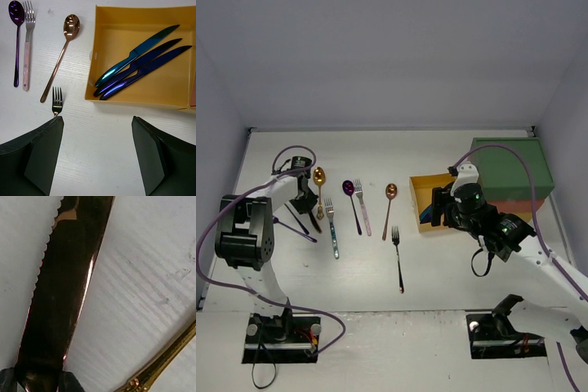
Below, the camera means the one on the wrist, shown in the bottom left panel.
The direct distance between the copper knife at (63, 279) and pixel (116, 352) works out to 0.040 meters.
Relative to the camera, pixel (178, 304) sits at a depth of 0.147 meters.
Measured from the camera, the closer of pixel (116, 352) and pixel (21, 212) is pixel (21, 212).
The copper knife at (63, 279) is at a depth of 0.131 meters.
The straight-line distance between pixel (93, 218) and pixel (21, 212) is 0.025 meters.
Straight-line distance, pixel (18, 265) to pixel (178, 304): 0.065 meters.
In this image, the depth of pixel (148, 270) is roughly 0.140 meters.
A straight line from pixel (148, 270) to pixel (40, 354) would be 0.052 meters long.
